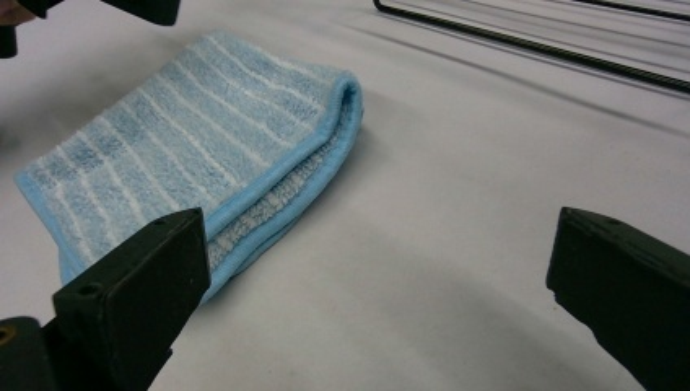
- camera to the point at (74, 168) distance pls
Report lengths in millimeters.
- Somewhere near 197 mm.
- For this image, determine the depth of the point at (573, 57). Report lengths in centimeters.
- Somewhere near 18 cm.
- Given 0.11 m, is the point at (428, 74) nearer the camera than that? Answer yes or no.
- no
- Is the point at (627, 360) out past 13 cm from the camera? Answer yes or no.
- no
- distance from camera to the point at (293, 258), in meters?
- Maybe 0.16 m.
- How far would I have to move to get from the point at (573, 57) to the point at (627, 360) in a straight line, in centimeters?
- approx 17 cm
